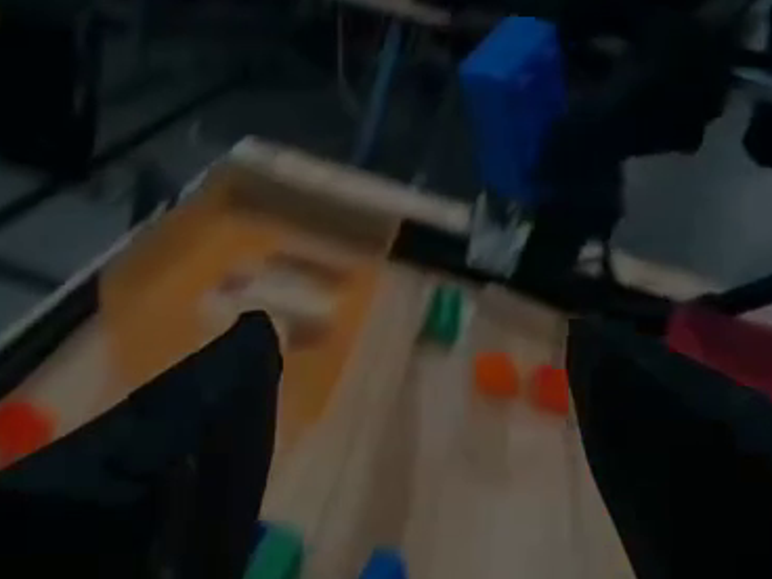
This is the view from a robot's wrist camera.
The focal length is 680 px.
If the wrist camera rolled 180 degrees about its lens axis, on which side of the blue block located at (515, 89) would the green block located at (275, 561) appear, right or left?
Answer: Right.
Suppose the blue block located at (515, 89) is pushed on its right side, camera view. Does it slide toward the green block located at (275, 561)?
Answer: Yes.
